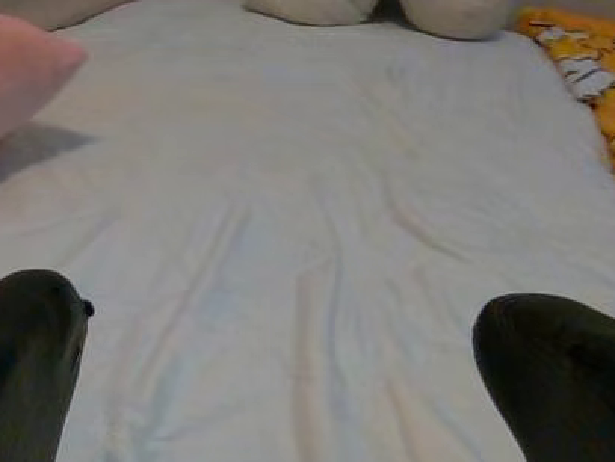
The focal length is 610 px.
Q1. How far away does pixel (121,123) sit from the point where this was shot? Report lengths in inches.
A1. 25.0 in

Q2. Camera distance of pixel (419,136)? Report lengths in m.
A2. 0.711 m

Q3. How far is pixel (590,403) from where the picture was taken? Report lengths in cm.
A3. 7.7 cm

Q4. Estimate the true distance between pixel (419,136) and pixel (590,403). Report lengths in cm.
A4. 65.2 cm

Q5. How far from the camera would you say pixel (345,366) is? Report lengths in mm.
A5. 371 mm

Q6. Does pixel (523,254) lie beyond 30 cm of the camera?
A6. yes

